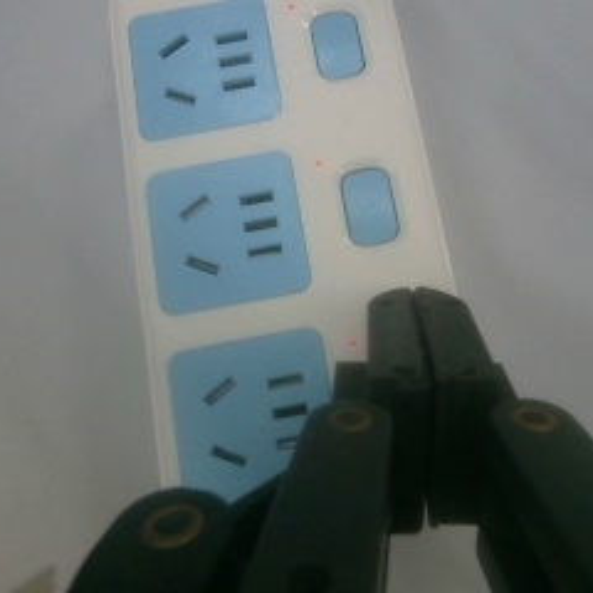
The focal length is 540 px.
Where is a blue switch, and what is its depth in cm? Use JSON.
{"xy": [371, 216], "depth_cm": 12.2}
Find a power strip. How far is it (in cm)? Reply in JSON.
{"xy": [282, 206], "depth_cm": 12.2}
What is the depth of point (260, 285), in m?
0.12
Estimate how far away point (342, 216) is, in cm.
12.2
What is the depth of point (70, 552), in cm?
13.9
